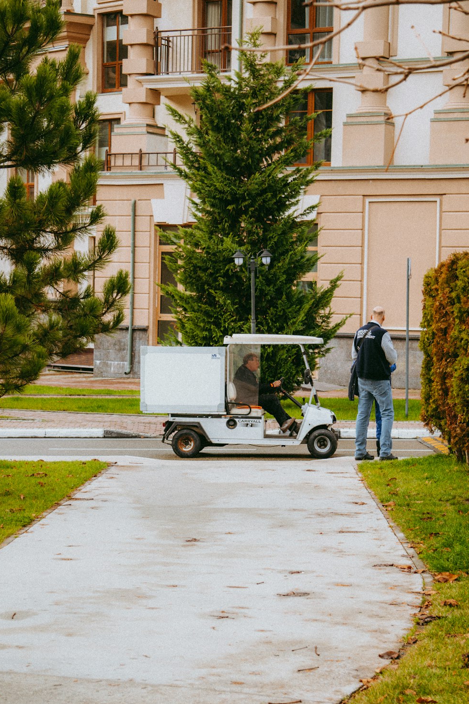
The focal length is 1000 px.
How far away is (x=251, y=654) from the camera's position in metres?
5.04

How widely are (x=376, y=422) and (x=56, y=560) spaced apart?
717cm

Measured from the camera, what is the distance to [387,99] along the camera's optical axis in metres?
27.8

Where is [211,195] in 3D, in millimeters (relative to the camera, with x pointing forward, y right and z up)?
(20911, -479, 3263)

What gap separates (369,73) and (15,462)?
1791cm

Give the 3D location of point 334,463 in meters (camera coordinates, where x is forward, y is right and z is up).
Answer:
(13.23, 1.32, -1.47)

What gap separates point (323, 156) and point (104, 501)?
67.7 feet

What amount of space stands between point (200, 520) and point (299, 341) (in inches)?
240

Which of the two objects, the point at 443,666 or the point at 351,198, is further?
the point at 351,198

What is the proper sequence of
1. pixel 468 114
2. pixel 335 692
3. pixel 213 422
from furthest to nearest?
pixel 468 114
pixel 213 422
pixel 335 692

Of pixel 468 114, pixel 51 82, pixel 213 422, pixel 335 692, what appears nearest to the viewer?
pixel 335 692

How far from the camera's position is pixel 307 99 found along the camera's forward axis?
94.9 feet

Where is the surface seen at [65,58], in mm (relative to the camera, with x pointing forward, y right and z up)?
(10396, -1751, 3035)

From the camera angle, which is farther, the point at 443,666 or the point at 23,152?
the point at 23,152

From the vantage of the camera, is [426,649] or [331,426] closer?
[426,649]

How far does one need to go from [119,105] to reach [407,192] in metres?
11.9

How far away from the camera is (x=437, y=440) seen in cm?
1636

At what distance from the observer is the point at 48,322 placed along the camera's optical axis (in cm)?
1025

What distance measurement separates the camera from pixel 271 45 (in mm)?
28244

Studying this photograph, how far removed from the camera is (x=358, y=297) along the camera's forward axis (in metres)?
27.3

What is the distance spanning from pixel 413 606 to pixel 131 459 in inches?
307

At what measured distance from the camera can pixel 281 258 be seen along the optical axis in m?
20.9

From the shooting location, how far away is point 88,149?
10.7 metres
